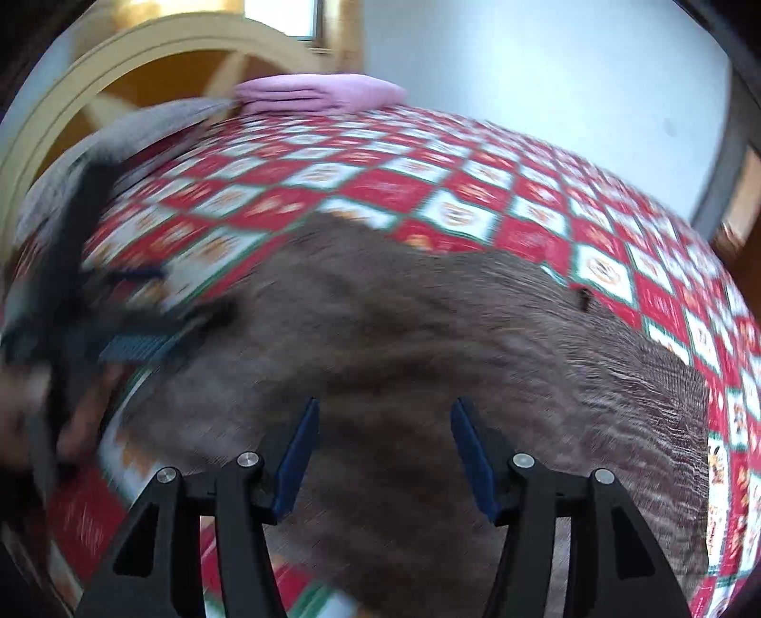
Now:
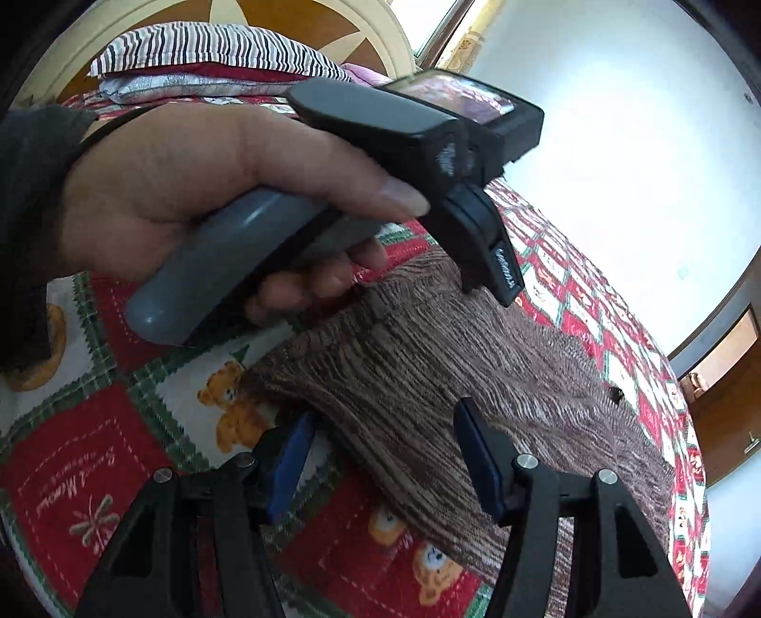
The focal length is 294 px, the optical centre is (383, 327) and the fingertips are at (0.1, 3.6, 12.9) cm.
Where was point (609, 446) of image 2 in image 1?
[562, 379]
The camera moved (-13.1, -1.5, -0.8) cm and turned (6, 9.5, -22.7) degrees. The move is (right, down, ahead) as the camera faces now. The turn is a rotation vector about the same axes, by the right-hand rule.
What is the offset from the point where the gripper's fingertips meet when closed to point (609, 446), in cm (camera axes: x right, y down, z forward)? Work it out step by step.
In image 1: (562, 379)
Lens distortion: too large to triangulate
Estimated depth ~ 17.6 cm
Right of the camera ~ 19.1 cm
Down from the camera ~ 10.0 cm
Offset = (right, down, depth) - fingertips = (19.1, 10.0, 17.6) - (0.1, 3.6, 12.9) = (19.0, 6.4, 4.7) cm
Between the fingers? no
